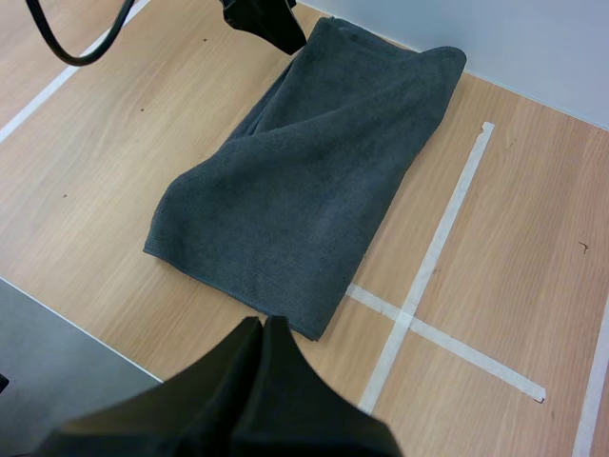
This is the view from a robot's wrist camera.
> Could you tell me the width of the dark grey towel at pixel (271, 223), in metres? Answer in JSON.
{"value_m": 0.177}
